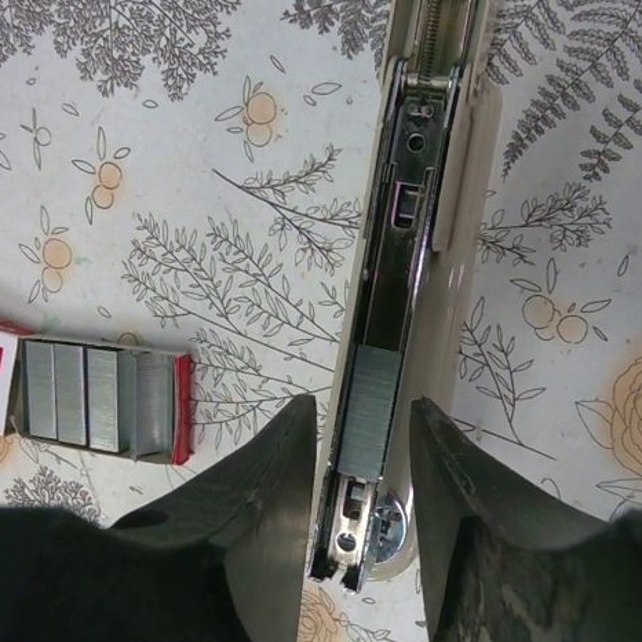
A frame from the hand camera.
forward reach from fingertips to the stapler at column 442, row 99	5.3 cm
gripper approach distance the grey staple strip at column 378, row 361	1.1 cm
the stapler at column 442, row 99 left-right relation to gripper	right
